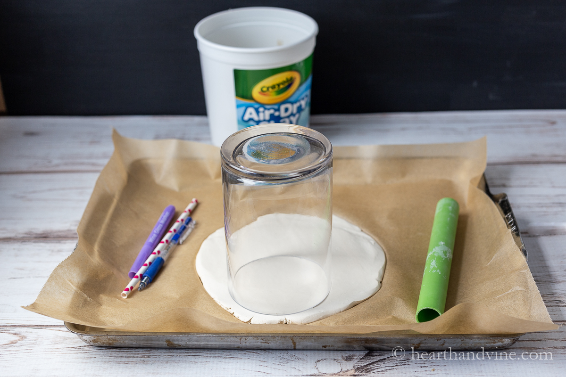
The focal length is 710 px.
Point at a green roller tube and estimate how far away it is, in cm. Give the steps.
Pixel: (438, 261)
Edge pixels: (425, 321), (449, 198)
Span in the image = √((449 − 425)² + (321 − 198)²) = 125 px
Actual span ≈ 10.2 cm
Distance from the camera = focal length × actual span ÷ span in the image = 710 × 10.2 ÷ 125 = 57.9 cm
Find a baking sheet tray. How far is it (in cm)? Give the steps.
Pixel: (312, 339)
Edge pixels: (71, 331), (526, 257)
Span in the image = √((526 − 71)² + (331 − 257)²) = 461 px
Actual span ≈ 33.9 cm
Distance from the camera = focal length × actual span ÷ span in the image = 710 × 33.9 ÷ 461 = 52.2 cm
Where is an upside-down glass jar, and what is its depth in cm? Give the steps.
Pixel: (278, 216)
Edge pixels: (275, 123), (280, 313)
Span in the image = √((280 − 275)² + (313 − 123)²) = 190 px
Actual span ≈ 15.3 cm
Distance from the camera = focal length × actual span ÷ span in the image = 710 × 15.3 ÷ 190 = 57.2 cm
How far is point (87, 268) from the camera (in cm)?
58.0
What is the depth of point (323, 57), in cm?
82.6
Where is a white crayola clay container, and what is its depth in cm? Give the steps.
Pixel: (255, 68)
Edge pixels: (220, 146), (275, 8)
Span in the image = √((275 − 220)² + (146 − 8)²) = 149 px
Actual span ≈ 15.2 cm
Distance from the camera = focal length × actual span ÷ span in the image = 710 × 15.2 ÷ 149 = 72.4 cm
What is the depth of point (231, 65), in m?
0.697
